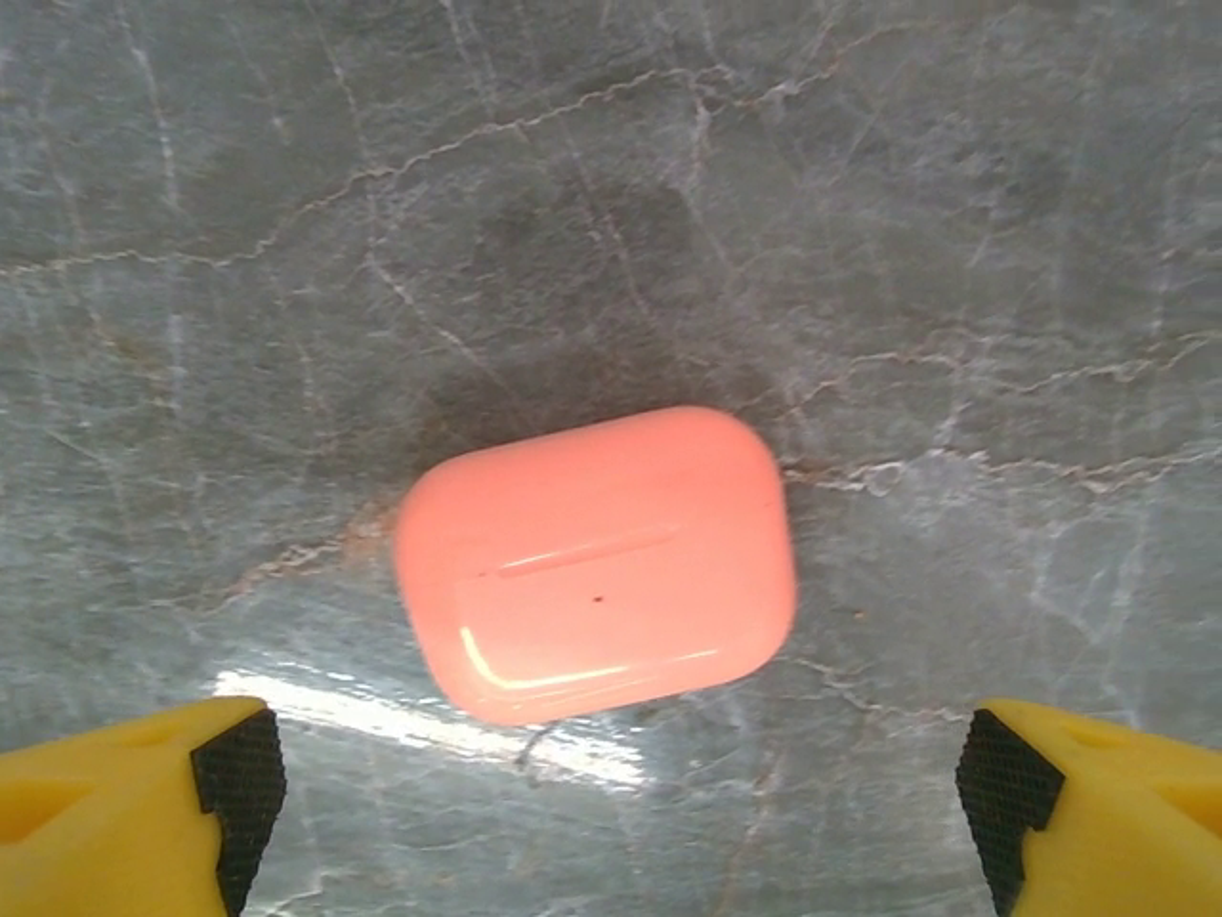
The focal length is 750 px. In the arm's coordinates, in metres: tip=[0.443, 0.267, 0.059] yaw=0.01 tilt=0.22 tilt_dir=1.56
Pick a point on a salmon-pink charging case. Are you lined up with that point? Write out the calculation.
Salmon-pink charging case: at (604, 564)
Where the gripper would land: (620, 662)
Offset right in the picture ≈ -0.002 m
Offset up in the picture ≈ 0.016 m
Picture right, in the arm's axes = (cos(yaw), sin(yaw)) = (cos(0.01), sin(0.01)) = (1.000, 0.010)
Picture up, in the arm's axes = (-sin(yaw), cos(yaw)) = (-0.010, 1.000)
Move = offset right × picture right + offset up × picture up = -0.002 × (1.000, 0.010) + 0.016 × (-0.010, 1.000) = (-0.002, 0.016) m
Target = tip + move = (0.443, 0.267) + (-0.002, 0.016) = (0.441, 0.283) m
Length of the move = √((-0.002)² + 0.016²) = 0.016 m
Lined up (within 0.02 m)? 0.016 < 0.02, so yes
